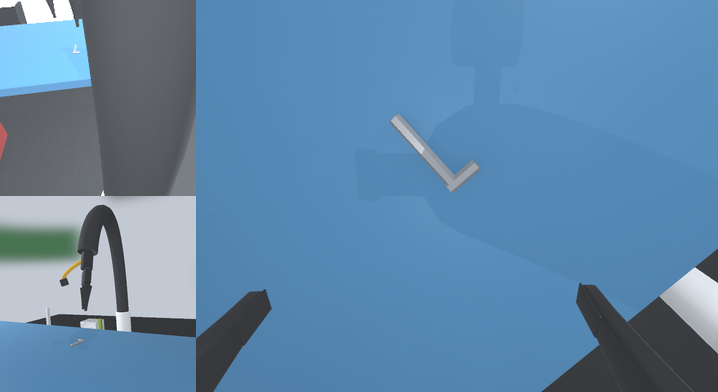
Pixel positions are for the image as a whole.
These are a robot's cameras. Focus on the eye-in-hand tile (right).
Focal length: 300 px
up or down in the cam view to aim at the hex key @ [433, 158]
up
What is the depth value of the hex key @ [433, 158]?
about 0.20 m
